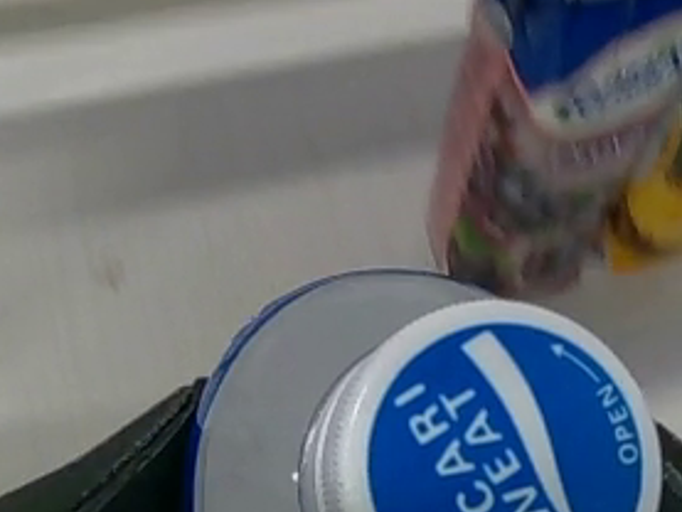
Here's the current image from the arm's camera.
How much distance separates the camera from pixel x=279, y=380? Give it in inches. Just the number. 4.9
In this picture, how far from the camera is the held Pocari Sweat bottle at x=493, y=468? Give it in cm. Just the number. 8.1
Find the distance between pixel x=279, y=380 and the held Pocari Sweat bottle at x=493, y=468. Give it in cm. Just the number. 4.8
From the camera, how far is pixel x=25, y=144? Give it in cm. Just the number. 53.0
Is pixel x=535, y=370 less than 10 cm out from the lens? yes
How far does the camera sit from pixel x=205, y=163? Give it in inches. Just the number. 20.7
